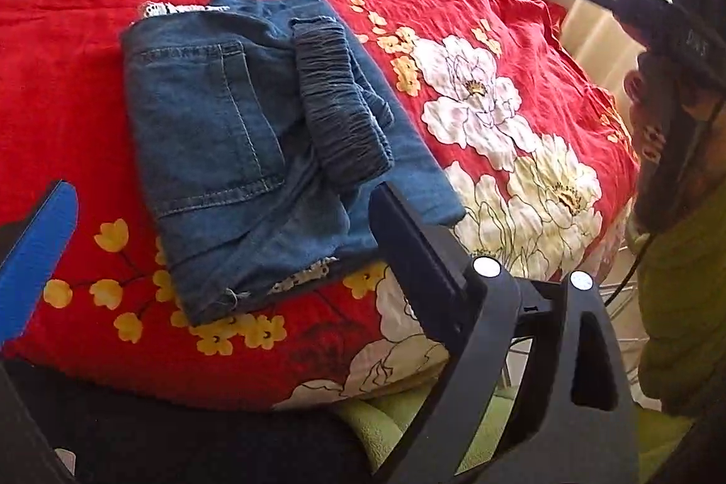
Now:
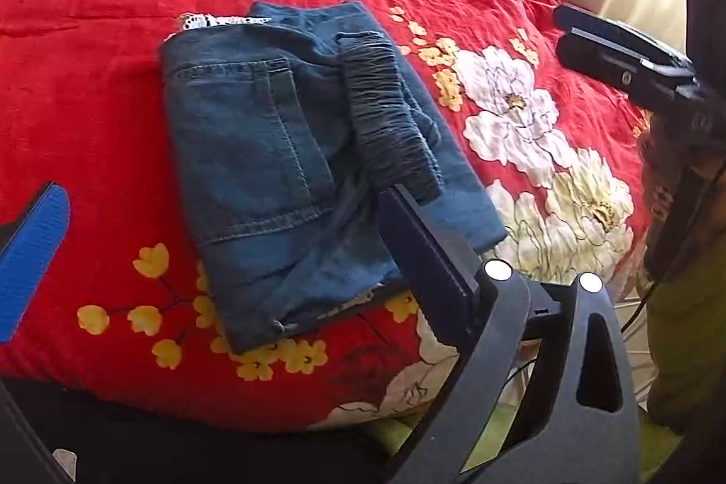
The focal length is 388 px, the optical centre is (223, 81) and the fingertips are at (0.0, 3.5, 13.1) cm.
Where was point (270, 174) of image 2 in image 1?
[222, 149]
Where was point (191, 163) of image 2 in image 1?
[148, 141]
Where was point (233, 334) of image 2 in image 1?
[189, 306]
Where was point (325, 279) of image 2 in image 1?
[276, 250]
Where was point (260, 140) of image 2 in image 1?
[213, 118]
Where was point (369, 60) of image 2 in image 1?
[319, 42]
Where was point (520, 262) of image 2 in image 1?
[482, 243]
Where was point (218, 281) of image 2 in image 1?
[174, 253]
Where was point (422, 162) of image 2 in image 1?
[370, 137]
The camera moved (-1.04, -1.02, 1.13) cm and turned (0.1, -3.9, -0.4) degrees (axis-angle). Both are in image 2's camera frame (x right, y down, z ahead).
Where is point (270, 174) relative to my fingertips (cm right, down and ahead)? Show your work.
Same point in image 1: (222, 149)
Lens distortion: small
Without the rotation = (222, 149) rotated by (-0.1, 3.9, 0.4) degrees = (248, 150)
Disparity in y = 150 − 174 = -24 px
Pixels from centre = 150 − 81 = 69 px
Depth = (focal length × move down − pixels from centre × move ahead) ÷ disparity = (388 × (-1.02) − 69 × 1.13) ÷ (-24) = (-395.76 − 77.97) ÷ (-24) = -473.73 ÷ (-24) = 19.7 cm
Right of the camera = (x − centre x) × depth ÷ focal length = (270 − 223) × 19.7 ÷ 388 = 2.4 cm
Down from the camera = (y − centre y) × depth ÷ focal length = (174 − 81) × 19.7 ÷ 388 = 4.7 cm
Offset = (right, down, depth) − fingertips = (2.4, 4.7, 19.7) − (0.0, 3.5, 13.1) = (2.4, 1.2, 6.6) cm
Between the fingers? no
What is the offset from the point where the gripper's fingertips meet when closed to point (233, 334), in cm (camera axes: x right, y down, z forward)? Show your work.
Same point in image 1: (189, 306)
Lens distortion: too large to triangulate
Estimated depth ≈ 14.9 cm
Right of the camera ≈ 0.5 cm
Down from the camera ≈ 11.5 cm
Offset = (right, down, depth) − fingertips = (0.5, 11.5, 14.9) − (0.0, 3.5, 13.1) = (0.5, 8.0, 1.8) cm
Between the fingers? no
